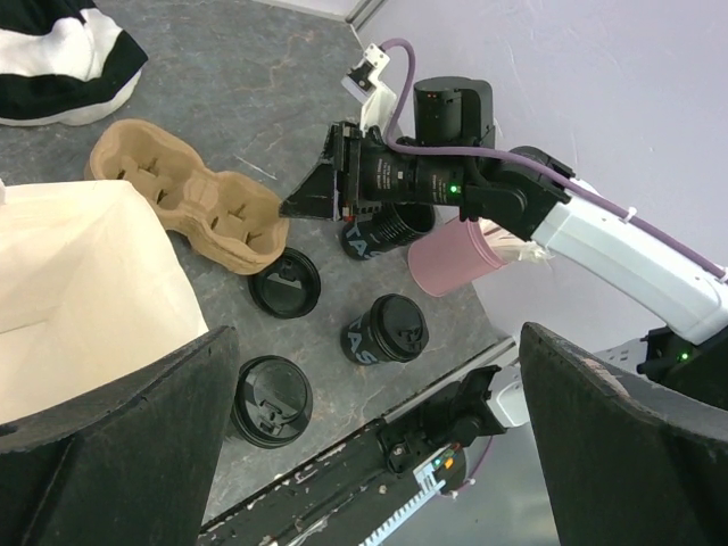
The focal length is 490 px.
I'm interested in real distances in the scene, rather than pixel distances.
distance between the point at <468, 302> and the point at <445, 145>: 497 millimeters
depth to the point at <468, 302>: 906 millimeters
foreground pick, the point at <554, 482> vs the point at <445, 145>: The point at <554, 482>
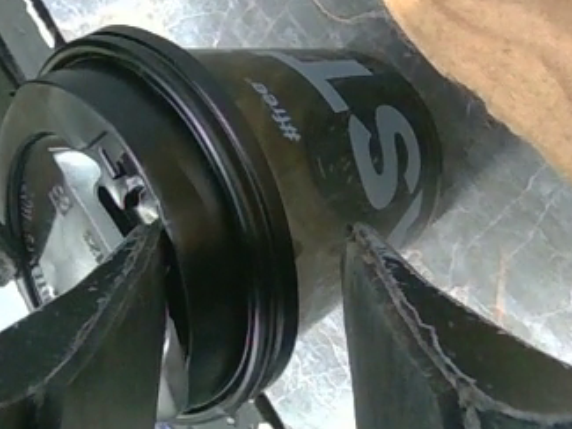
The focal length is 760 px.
distance between the point at <565, 343> and the point at <363, 371>: 120 millimeters
depth to the point at <198, 287>: 137 millimeters
foreground pick, the point at <155, 312> vs the point at <565, 343>: The point at <155, 312>
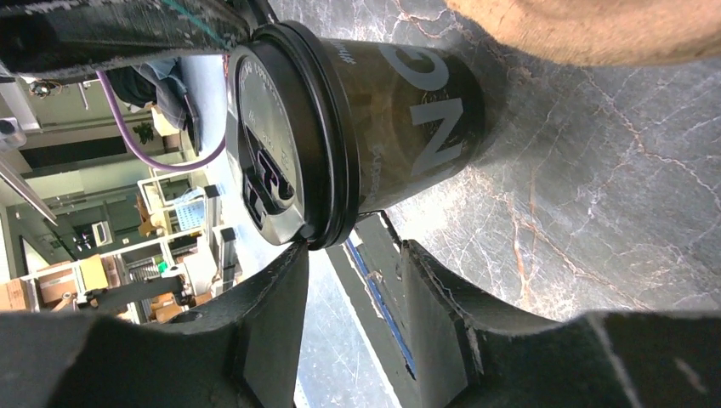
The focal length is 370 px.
distance between the point at <626, 185> and the point at <487, 48>: 81 millimeters
depth to the point at <172, 99>: 773 millimeters
foreground pick, the point at <626, 185> vs the point at <99, 279>: The point at <626, 185>
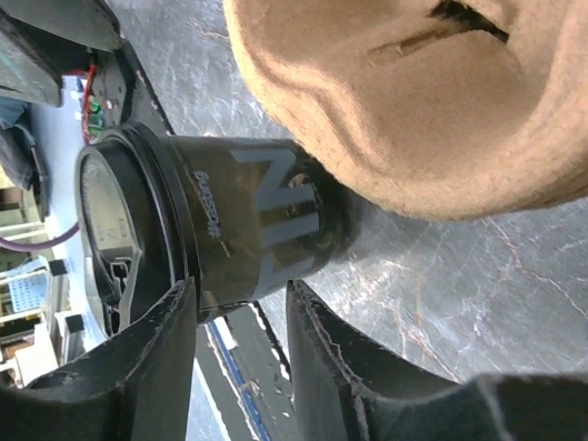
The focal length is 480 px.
distance between the point at <228, 266> and the point at <505, 238>: 92 millimeters
depth to the point at <95, 203>: 176 millimeters
foreground pick, the point at <450, 128> vs the point at <140, 41>: The point at <450, 128>
